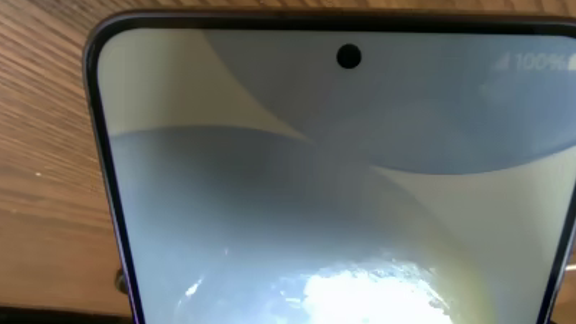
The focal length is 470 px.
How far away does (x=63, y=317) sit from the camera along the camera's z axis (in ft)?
1.320

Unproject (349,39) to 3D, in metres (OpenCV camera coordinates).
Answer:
(0.008, -0.016, 0.062)

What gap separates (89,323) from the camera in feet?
1.378

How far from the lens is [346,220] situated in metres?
0.073

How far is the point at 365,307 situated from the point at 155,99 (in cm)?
4.9

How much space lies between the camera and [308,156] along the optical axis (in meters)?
0.069

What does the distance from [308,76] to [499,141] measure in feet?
0.096

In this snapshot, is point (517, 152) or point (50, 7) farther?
point (50, 7)

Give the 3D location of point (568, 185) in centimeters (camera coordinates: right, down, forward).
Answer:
(4.3, 0.4, 6.8)

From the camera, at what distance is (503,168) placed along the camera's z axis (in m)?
0.068

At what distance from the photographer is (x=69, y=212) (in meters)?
0.235

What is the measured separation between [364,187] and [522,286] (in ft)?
0.112

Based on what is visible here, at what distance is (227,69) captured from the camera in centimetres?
6.5

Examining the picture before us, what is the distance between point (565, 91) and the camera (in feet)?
0.204

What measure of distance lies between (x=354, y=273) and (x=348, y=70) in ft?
0.113

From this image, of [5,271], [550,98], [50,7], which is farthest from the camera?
[5,271]

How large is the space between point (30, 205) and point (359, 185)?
200 millimetres

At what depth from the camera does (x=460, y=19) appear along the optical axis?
0.061 metres

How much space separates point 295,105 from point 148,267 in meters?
0.039

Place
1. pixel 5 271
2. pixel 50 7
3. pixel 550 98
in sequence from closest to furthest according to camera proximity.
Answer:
pixel 550 98, pixel 50 7, pixel 5 271

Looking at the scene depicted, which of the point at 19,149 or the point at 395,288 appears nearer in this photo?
the point at 395,288

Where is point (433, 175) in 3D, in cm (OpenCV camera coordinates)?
(2.2, 0.2, 6.9)

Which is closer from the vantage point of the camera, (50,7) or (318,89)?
(318,89)
